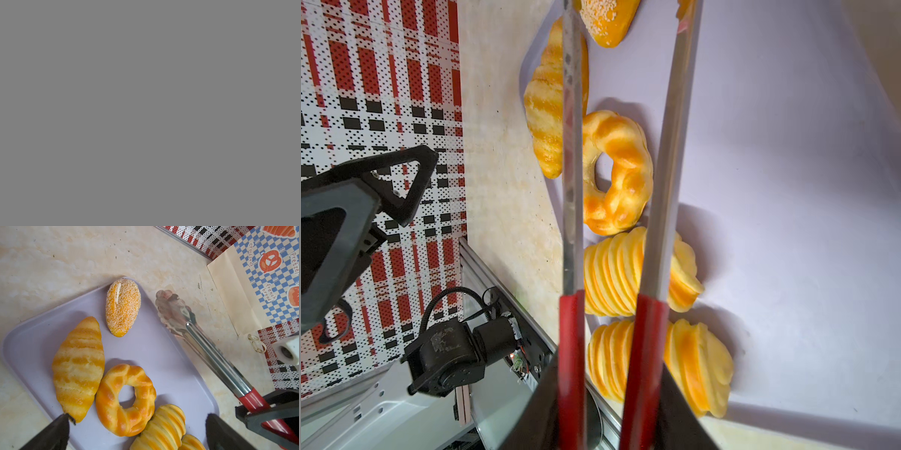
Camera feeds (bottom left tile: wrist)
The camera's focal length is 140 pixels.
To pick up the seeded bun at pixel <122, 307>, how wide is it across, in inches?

Around 2.3 inches

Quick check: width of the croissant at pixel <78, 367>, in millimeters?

Around 68 millimeters

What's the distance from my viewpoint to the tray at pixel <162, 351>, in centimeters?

Around 32.1 centimeters

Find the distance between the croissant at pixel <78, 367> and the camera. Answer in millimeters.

Around 183 millimeters

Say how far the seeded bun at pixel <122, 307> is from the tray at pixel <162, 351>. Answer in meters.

Around 0.137 meters

